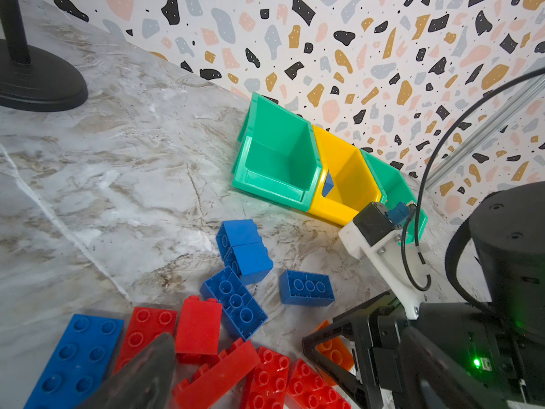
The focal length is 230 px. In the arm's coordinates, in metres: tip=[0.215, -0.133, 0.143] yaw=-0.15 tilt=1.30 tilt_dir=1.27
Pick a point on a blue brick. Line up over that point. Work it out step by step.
Blue brick: at (305, 288)
Spot straight below the gripper: (214, 390)
Error right in the image: about 0.086 m
Error up in the image: about 0.097 m
Image right, in the arm's axes = (cos(yaw), sin(yaw)) = (cos(-0.15), sin(-0.15)) = (0.989, -0.149)
Image up, in the arm's axes = (-sin(yaw), cos(yaw)) = (0.149, 0.989)
Move = error right * image right + error up * image up = 0.086 * (0.989, -0.149) + 0.097 * (0.149, 0.989) = (0.100, 0.083) m
New position = tip + move = (0.215, -0.133) + (0.100, 0.083) = (0.315, -0.050) m
Distance to move = sqrt(0.100^2 + 0.083^2) = 0.130 m
Lined up before moving (within 0.02 m)? 0.130 >= 0.02, so no
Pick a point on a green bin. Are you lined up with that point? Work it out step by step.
Green bin: at (278, 166)
Spot straight below the gripper: (214, 390)
Error right in the image: about 0.054 m
Error up in the image: about 0.331 m
Image right, in the arm's axes = (cos(yaw), sin(yaw)) = (cos(-0.15), sin(-0.15)) = (0.989, -0.149)
Image up, in the arm's axes = (-sin(yaw), cos(yaw)) = (0.149, 0.989)
Move = error right * image right + error up * image up = 0.054 * (0.989, -0.149) + 0.331 * (0.149, 0.989) = (0.103, 0.319) m
New position = tip + move = (0.215, -0.133) + (0.103, 0.319) = (0.318, 0.186) m
Distance to move = sqrt(0.103^2 + 0.319^2) = 0.335 m
Lined up (within 0.02 m)? 0.335 >= 0.02, so no
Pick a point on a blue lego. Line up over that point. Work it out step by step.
Blue lego: at (223, 287)
Spot straight below the gripper: (214, 390)
Error right in the image: about -0.005 m (as if seen from straight overhead; perspective puts the point's pixel right of the landing spot)
Error up in the image: about 0.078 m
Image right, in the arm's axes = (cos(yaw), sin(yaw)) = (cos(-0.15), sin(-0.15)) = (0.989, -0.149)
Image up, in the arm's axes = (-sin(yaw), cos(yaw)) = (0.149, 0.989)
Move = error right * image right + error up * image up = -0.005 * (0.989, -0.149) + 0.078 * (0.149, 0.989) = (0.007, 0.078) m
New position = tip + move = (0.215, -0.133) + (0.007, 0.078) = (0.222, -0.055) m
Distance to move = sqrt(0.007^2 + 0.078^2) = 0.078 m
Lined up before moving (within 0.02 m)? 0.078 >= 0.02, so no
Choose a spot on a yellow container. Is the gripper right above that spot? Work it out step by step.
Yellow container: at (355, 191)
Spot straight below the gripper: (214, 390)
Error right in the image: about 0.204 m
Error up in the image: about 0.311 m
Image right, in the arm's axes = (cos(yaw), sin(yaw)) = (cos(-0.15), sin(-0.15)) = (0.989, -0.149)
Image up, in the arm's axes = (-sin(yaw), cos(yaw)) = (0.149, 0.989)
Move = error right * image right + error up * image up = 0.204 * (0.989, -0.149) + 0.311 * (0.149, 0.989) = (0.248, 0.277) m
New position = tip + move = (0.215, -0.133) + (0.248, 0.277) = (0.463, 0.144) m
Distance to move = sqrt(0.248^2 + 0.277^2) = 0.372 m
Lined up (within 0.02 m)? 0.372 >= 0.02, so no
